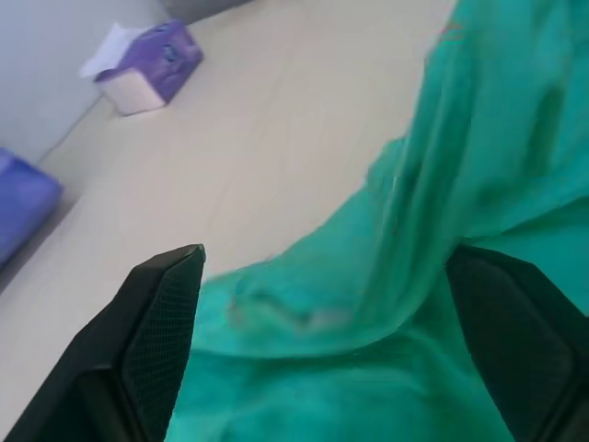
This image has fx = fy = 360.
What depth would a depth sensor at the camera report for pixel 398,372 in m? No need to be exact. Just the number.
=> 0.11
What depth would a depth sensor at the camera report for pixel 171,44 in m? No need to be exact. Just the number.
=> 0.51
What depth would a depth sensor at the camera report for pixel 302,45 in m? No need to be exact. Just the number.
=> 0.44
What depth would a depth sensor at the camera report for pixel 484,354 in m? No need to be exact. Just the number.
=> 0.08
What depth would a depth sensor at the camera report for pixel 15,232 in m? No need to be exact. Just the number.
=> 0.38
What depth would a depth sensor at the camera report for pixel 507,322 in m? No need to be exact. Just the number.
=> 0.07
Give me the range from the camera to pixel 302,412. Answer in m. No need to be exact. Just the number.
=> 0.12
